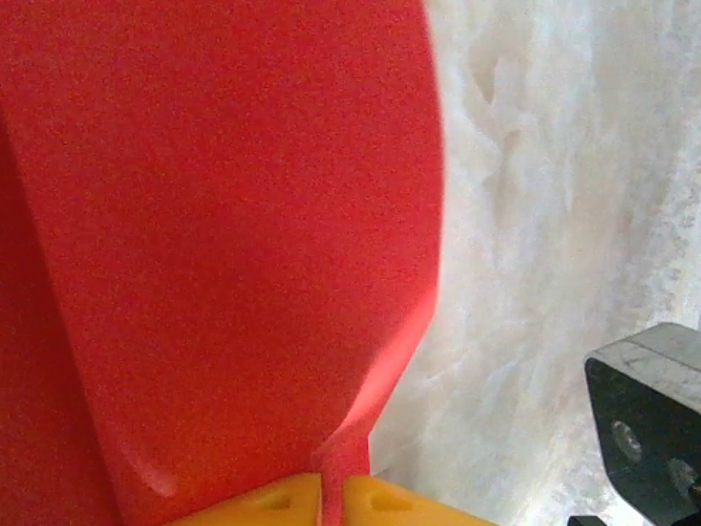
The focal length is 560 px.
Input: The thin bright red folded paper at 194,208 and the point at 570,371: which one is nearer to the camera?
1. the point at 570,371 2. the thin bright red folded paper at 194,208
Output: 2.
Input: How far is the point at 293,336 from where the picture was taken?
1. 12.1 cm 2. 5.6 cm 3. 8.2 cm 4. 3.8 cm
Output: 3.
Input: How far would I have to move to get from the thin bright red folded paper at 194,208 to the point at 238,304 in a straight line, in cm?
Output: 1.5 cm
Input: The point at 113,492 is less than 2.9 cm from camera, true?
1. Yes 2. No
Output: 2.
